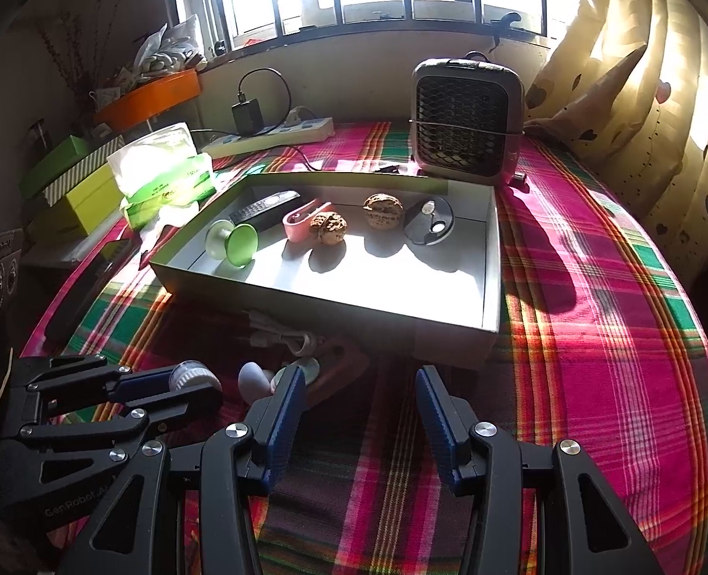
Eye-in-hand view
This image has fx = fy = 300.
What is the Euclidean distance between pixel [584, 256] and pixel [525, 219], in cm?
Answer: 6.4
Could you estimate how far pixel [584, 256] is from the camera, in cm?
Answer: 19.4
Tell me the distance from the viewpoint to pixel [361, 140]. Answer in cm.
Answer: 42.5
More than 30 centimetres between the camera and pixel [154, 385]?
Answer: no
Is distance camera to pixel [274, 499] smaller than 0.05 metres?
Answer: no
